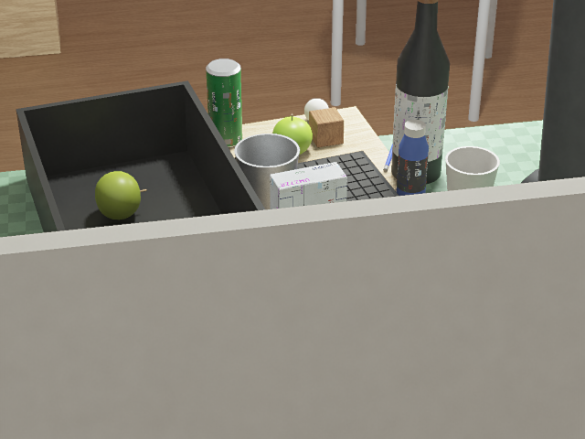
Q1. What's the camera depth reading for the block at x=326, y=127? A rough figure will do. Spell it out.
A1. one hundred ninety centimetres

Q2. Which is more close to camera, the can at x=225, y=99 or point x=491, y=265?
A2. point x=491, y=265

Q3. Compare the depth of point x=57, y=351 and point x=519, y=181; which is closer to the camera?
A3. point x=57, y=351

